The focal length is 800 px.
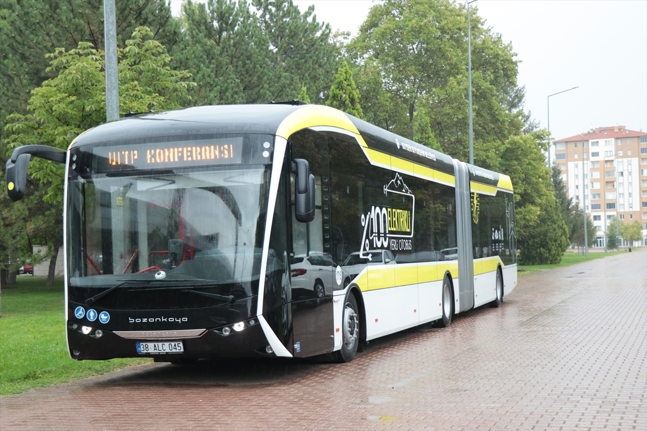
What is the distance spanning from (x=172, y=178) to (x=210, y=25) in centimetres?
2759

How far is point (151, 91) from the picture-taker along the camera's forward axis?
742 inches

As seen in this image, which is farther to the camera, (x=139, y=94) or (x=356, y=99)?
(x=356, y=99)

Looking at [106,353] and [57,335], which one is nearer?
[106,353]

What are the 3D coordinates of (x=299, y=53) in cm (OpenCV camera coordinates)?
(-139, -938, 4603)

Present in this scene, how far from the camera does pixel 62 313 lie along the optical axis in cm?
1984

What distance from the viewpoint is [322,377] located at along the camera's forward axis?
9.52 metres

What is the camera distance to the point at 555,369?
9836mm

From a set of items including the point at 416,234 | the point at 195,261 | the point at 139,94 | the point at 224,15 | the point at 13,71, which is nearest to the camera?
the point at 195,261

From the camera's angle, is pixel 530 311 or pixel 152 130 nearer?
pixel 152 130

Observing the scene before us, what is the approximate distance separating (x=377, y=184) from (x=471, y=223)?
6475 millimetres

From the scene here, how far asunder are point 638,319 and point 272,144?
10894 millimetres

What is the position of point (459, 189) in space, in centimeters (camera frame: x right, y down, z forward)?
(297, -56, 1742)

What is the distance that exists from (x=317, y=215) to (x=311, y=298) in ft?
3.54

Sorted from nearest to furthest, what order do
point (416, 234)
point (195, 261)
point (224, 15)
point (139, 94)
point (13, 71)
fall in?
1. point (195, 261)
2. point (416, 234)
3. point (139, 94)
4. point (13, 71)
5. point (224, 15)

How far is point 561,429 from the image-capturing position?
653 centimetres

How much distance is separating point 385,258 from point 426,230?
250 centimetres

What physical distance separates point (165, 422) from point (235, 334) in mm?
1662

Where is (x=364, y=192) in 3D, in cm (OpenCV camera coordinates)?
(60, -34, 1154)

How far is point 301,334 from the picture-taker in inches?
361

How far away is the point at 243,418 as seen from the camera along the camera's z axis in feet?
23.3

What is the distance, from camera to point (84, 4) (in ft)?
78.4

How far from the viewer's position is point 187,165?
8.87 meters
